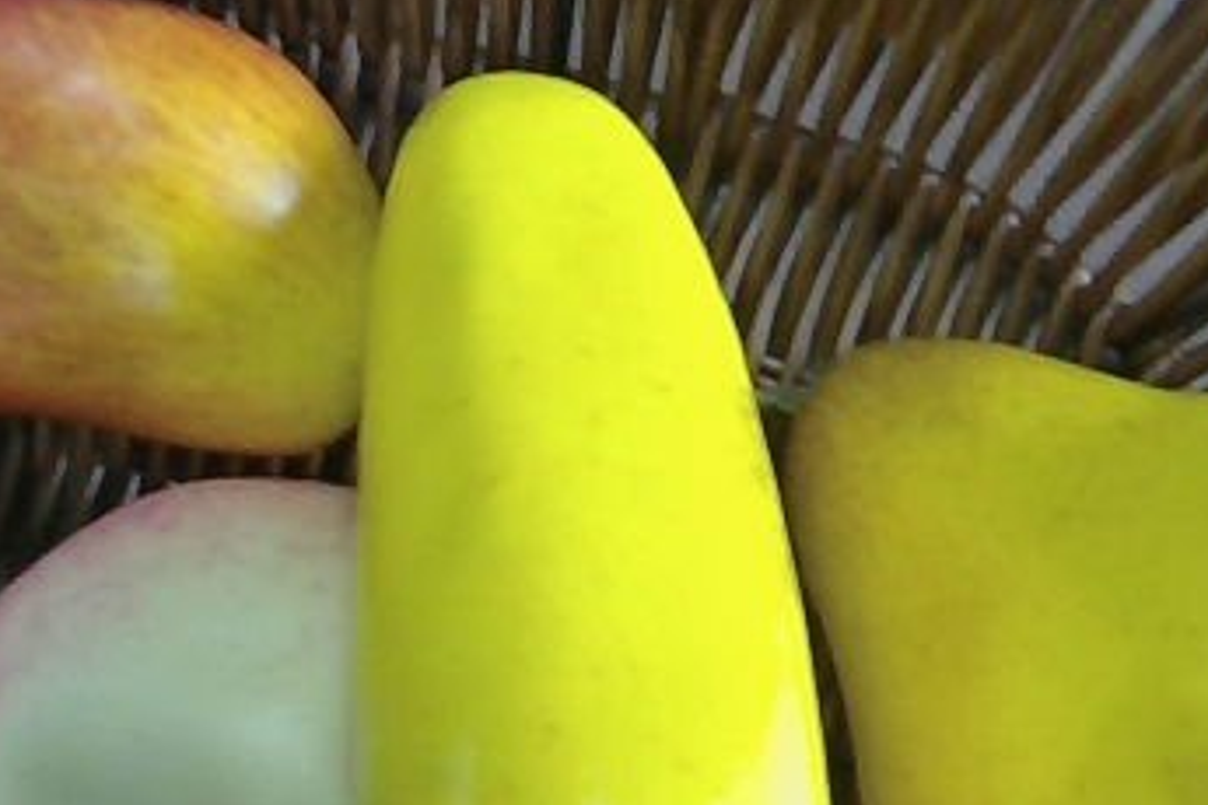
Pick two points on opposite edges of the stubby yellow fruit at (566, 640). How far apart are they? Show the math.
True size ≈ 3.7 cm
Opposite edges: (360, 647), (805, 634)
Size in pixels = √((805 − 360)² + (647 − 634)²) = 445 px
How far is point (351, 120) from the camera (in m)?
0.23
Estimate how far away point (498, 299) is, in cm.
14.6
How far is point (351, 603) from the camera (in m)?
0.16
